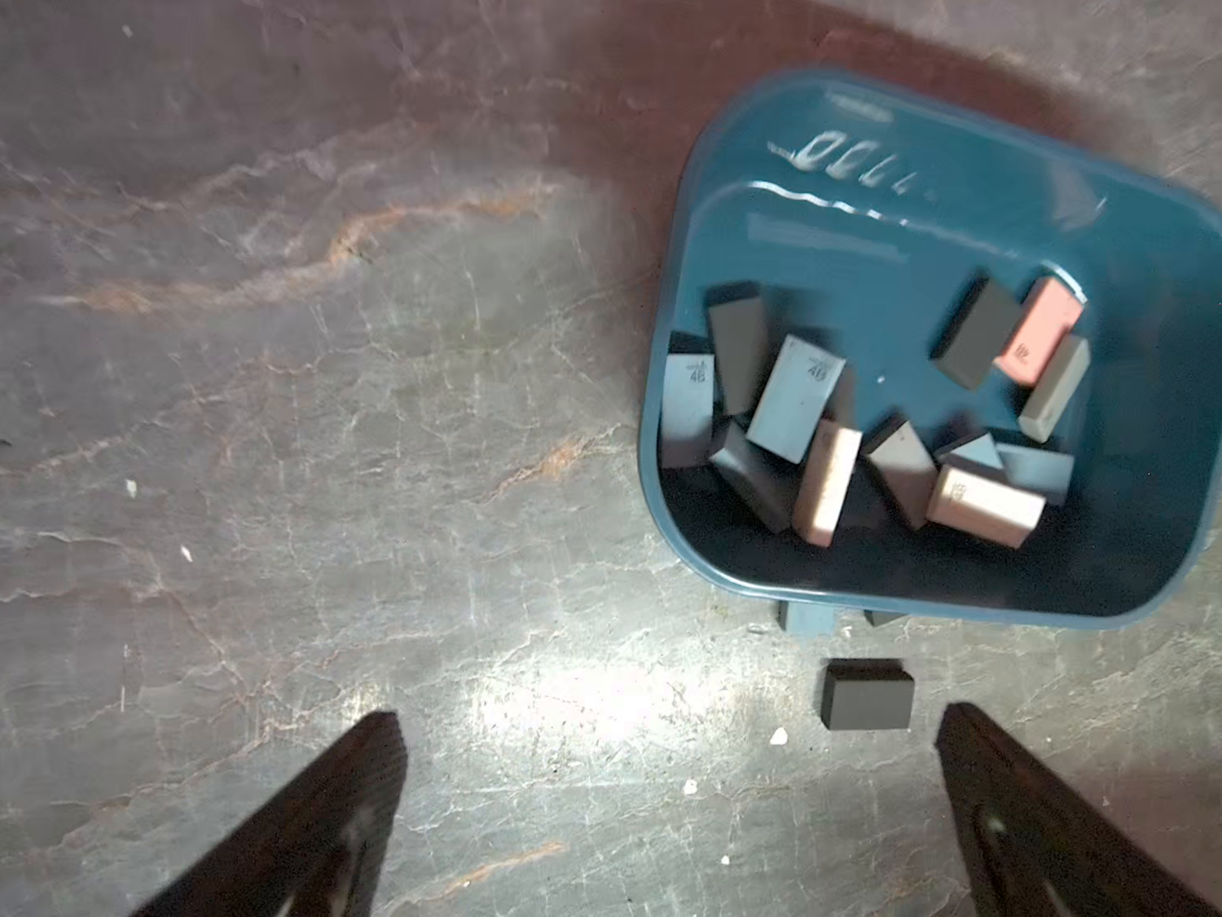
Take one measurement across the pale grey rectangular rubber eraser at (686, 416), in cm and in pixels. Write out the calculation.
Actual span: about 4.4 cm
Opposite edges: (686, 354), (686, 467)
Span in the image = 467 - 354 = 113 px
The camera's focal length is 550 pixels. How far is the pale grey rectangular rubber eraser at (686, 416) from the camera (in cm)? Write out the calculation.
Depth = focal length * actual span / span in the image = 550 * 4.4 / 113 = 21.4 cm
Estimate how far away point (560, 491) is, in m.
0.237
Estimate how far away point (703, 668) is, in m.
0.259
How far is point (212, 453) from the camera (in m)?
0.208
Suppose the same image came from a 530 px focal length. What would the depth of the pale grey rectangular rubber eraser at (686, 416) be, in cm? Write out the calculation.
Depth = focal length * actual span / span in the image = 530 * 4.4 / 113 = 20.6 cm
